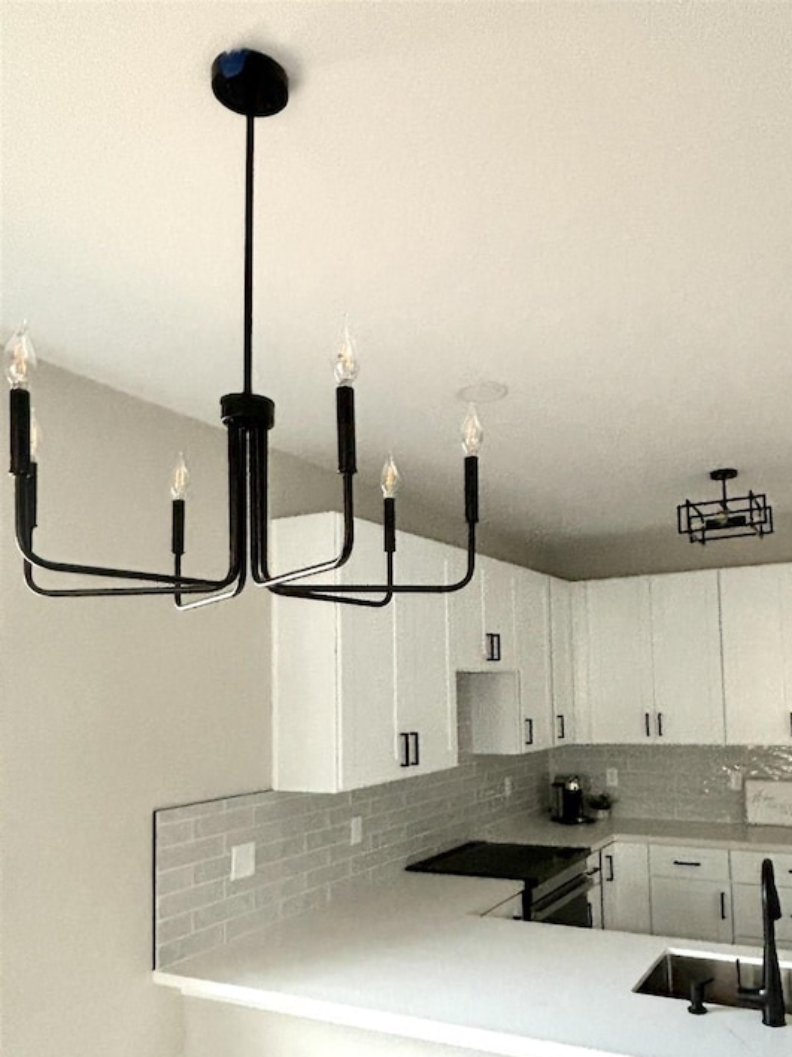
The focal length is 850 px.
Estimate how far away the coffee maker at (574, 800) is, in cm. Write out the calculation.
Edge pixels: (571, 775), (571, 826)
Real size ≈ 29.6 cm
Apparent size = 826 - 775 = 51 px
Depth = focal length * real size / apparent size = 850 * 29.6 / 51 = 493.3 cm
